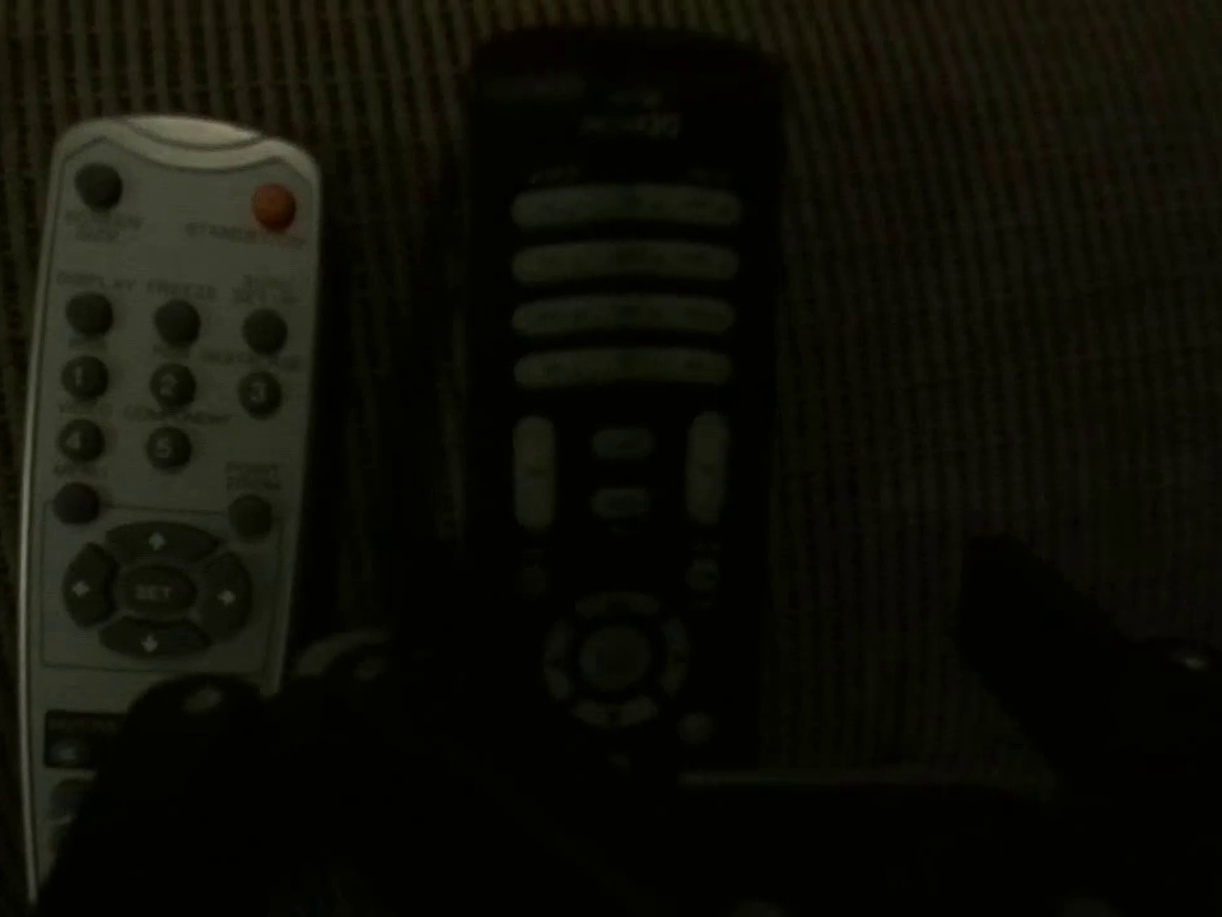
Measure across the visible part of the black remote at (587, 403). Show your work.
Physical size: about 4.3 cm
Endpoints: (470, 403), (774, 403)
Size in the image = 774 - 470 = 304 px
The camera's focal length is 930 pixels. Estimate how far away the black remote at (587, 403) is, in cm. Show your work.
Depth = focal length * physical size / size in the image = 930 * 4.3 / 304 = 13.2 cm
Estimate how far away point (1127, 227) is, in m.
0.21
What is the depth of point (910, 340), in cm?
20.4
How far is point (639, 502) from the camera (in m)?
0.13
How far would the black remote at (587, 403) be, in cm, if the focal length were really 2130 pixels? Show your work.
Depth = focal length * physical size / size in the image = 2130 * 4.3 / 304 = 30.1 cm
